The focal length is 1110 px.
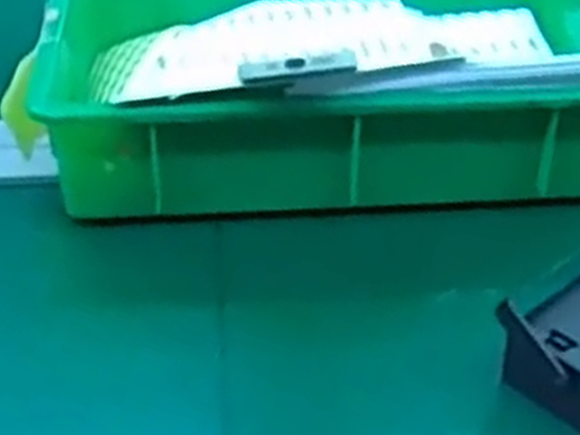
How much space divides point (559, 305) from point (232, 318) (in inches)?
9.38

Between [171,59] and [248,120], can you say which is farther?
[171,59]

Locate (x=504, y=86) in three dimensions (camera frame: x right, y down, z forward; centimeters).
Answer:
(13.8, -8.4, 71.1)

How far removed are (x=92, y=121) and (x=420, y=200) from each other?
0.226 meters

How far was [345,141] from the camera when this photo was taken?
0.718 meters

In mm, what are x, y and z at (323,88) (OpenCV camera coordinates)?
(21, -82, 704)

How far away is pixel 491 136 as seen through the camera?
728mm

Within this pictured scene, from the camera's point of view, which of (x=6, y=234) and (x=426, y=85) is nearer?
(x=426, y=85)

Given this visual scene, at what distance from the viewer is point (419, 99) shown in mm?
707

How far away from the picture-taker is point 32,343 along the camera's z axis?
82.4 centimetres

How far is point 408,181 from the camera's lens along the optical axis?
2.460 feet

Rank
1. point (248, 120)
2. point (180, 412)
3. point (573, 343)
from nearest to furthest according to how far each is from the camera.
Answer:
point (573, 343) < point (248, 120) < point (180, 412)

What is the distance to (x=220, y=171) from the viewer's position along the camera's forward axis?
28.55 inches

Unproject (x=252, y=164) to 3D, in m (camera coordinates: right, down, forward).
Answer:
(-0.024, -0.034, 0.724)

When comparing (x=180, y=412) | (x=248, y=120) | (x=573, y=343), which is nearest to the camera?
(x=573, y=343)

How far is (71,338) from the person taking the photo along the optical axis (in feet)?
2.673

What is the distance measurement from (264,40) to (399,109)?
0.649ft

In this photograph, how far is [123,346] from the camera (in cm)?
80.4

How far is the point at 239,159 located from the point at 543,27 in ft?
1.157

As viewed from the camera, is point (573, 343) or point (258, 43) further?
point (258, 43)

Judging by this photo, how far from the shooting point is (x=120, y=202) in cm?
73.5

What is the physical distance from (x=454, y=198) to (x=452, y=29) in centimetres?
20.7

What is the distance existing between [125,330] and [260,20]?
27.0cm
